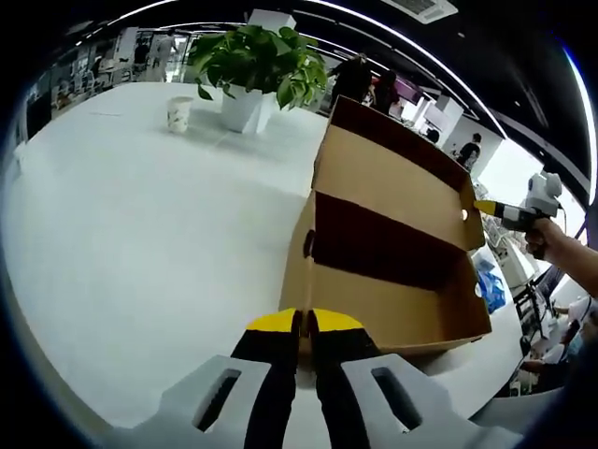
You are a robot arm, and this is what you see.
depth at the brown cardboard shoe box located at (392, 309) (centimetres): 23.1
true distance the brown cardboard shoe box located at (392, 309) to the paper cup located at (178, 113) (centimetres): 55.9
true distance the potted plant located at (257, 65) to pixel (218, 255) (centimetres): 37.9
